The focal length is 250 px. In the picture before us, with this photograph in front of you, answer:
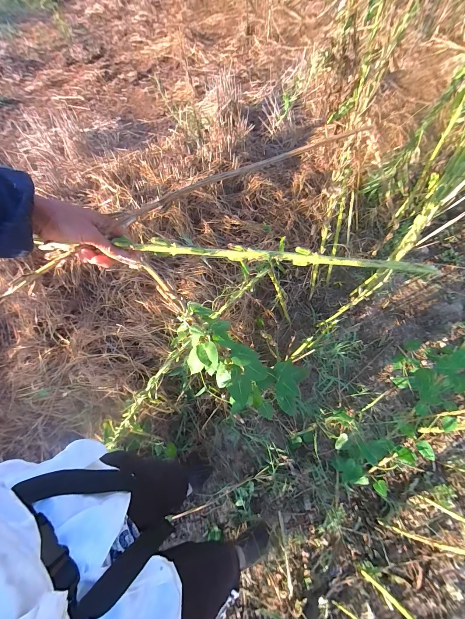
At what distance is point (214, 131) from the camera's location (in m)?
1.518

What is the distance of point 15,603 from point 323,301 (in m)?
1.310

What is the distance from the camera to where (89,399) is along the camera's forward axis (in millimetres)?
961

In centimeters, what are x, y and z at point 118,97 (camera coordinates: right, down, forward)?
(-96.0, -179.4, 214.9)

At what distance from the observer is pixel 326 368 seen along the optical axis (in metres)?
1.130

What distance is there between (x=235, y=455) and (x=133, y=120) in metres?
2.476

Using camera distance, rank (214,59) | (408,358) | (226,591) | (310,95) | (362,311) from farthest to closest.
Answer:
(214,59) → (310,95) → (362,311) → (408,358) → (226,591)

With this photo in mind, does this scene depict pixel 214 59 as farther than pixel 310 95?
Yes

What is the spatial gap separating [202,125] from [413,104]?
54.13 inches

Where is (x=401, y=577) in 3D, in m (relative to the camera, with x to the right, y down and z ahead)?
(0.557, 0.886, 0.841)

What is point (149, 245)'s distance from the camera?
387mm

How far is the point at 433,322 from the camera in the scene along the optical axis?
1.206 meters

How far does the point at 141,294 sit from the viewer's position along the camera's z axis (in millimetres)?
1131

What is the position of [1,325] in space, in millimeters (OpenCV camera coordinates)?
(-1037, 74, 1143)

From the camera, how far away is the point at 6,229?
28.8 centimetres

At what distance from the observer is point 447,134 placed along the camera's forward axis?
1040mm

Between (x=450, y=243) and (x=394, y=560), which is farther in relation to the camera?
(x=450, y=243)

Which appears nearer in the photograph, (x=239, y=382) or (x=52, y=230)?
(x=52, y=230)

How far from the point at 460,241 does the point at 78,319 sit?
1959mm

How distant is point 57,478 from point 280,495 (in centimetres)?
87.6

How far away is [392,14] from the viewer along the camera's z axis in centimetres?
56.6

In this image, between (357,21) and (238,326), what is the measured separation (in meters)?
0.976

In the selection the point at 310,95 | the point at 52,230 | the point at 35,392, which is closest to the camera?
the point at 52,230
